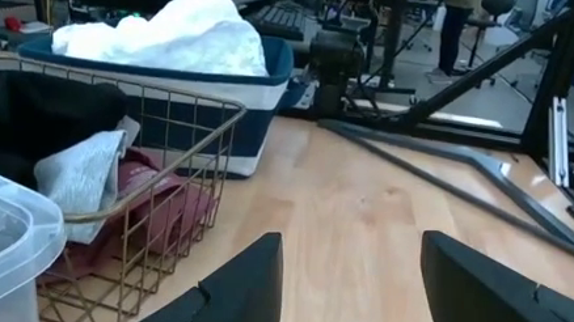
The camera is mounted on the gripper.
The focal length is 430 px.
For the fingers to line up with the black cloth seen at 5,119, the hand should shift 24 centimetres left.
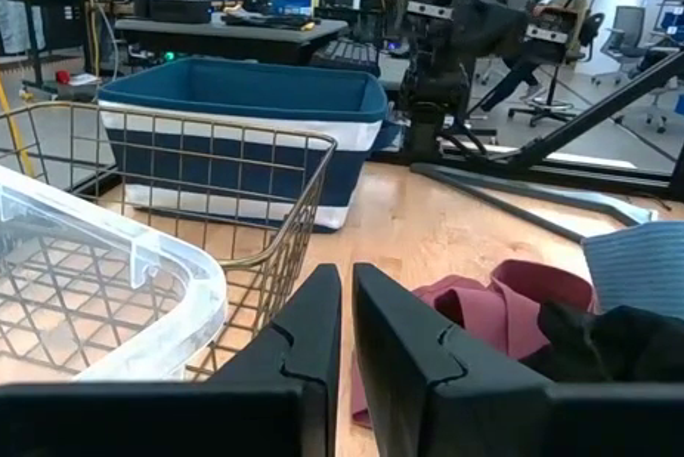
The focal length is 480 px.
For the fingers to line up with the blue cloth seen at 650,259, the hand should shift 21 centimetres right.
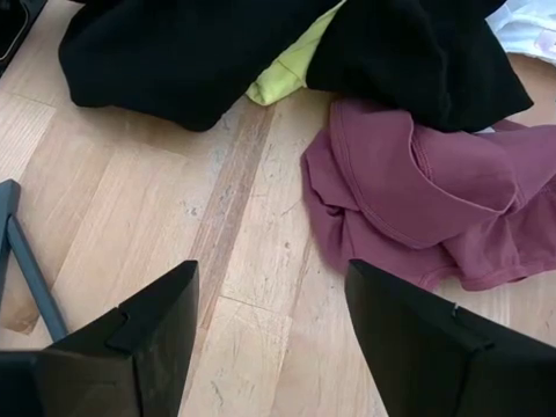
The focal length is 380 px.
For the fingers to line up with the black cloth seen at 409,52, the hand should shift 9 centimetres right.
